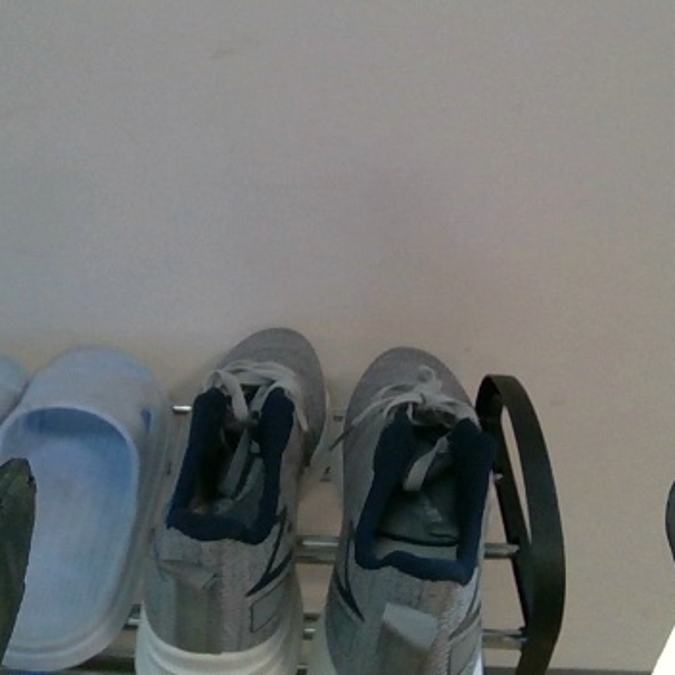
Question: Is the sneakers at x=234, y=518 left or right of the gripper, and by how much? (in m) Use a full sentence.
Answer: Seen from the wrist camera, the sneakers at x=234, y=518 is offset from the fingertips by 0.033 metres left.

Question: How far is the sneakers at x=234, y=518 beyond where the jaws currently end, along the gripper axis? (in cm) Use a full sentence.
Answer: The forward offset of the sneakers at x=234, y=518 from the gripper's fingertips along the tool axis is 17.6 centimetres.

